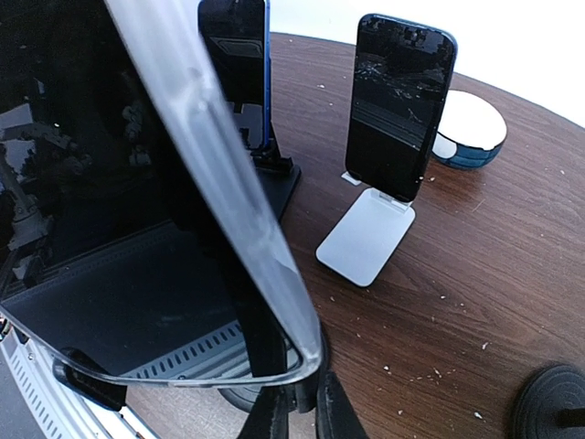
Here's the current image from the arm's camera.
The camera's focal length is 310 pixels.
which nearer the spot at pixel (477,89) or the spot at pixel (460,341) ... spot at pixel (460,341)
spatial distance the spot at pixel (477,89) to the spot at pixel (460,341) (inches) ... 17
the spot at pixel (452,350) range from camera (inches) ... 10
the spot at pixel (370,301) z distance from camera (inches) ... 11
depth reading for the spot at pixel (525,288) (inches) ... 10
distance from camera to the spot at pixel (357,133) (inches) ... 10
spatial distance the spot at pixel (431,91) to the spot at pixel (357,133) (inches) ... 3
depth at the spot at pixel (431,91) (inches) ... 7
